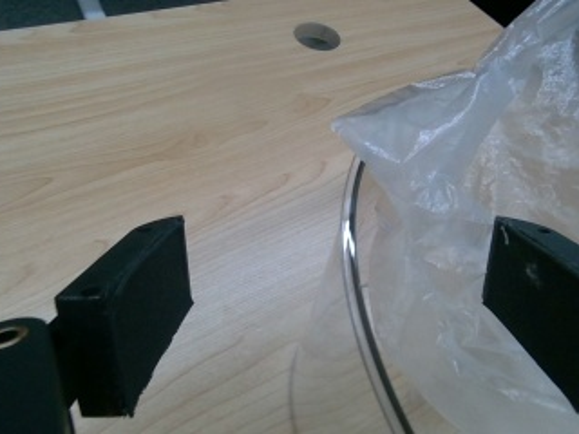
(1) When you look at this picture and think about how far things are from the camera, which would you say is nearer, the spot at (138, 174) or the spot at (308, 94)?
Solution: spot at (138, 174)
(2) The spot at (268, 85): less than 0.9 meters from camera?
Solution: yes
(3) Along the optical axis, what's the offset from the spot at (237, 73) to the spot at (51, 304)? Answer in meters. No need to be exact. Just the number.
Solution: -0.14
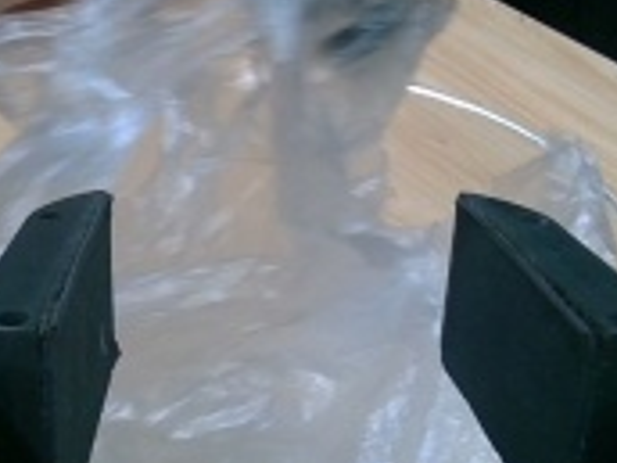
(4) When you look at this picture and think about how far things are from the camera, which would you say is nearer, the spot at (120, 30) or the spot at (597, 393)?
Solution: spot at (597, 393)
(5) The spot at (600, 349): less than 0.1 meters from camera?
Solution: yes
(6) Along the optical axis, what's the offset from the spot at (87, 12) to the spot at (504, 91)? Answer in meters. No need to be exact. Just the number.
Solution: 0.36
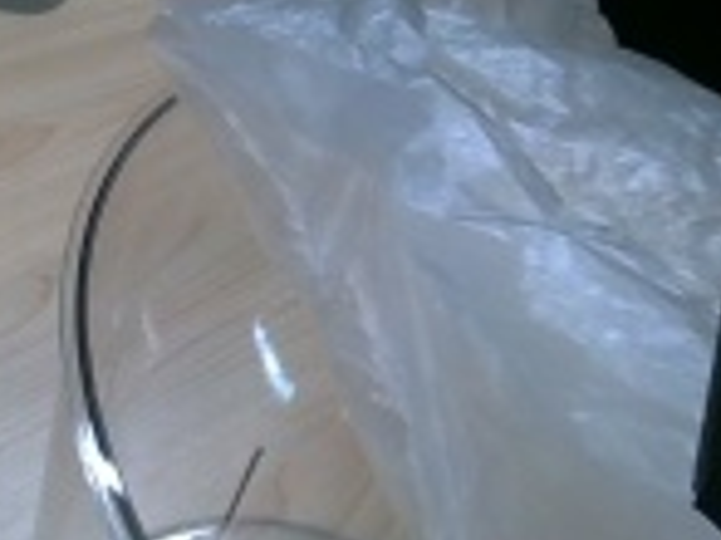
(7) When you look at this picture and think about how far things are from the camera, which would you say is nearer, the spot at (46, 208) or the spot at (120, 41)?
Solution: spot at (46, 208)
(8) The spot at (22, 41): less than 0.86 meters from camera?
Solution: yes
